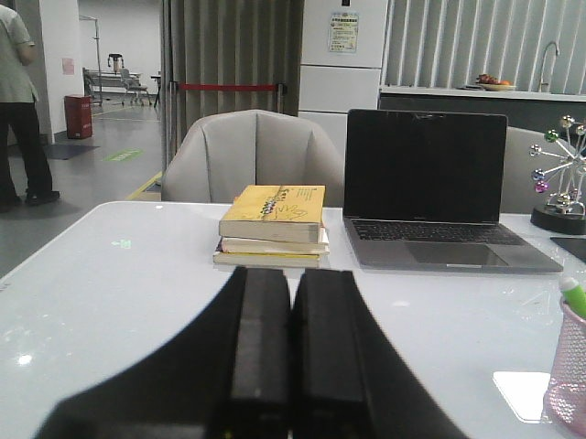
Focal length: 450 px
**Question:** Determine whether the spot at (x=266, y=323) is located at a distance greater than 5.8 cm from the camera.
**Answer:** Yes

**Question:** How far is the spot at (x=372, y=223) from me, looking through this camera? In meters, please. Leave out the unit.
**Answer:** 0.821

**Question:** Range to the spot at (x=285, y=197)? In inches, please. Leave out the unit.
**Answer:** 29.8

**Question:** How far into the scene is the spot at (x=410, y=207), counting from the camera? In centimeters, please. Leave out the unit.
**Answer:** 85.2

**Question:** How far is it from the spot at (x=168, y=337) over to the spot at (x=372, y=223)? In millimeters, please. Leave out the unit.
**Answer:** 456

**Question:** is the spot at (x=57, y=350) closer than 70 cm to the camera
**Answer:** Yes

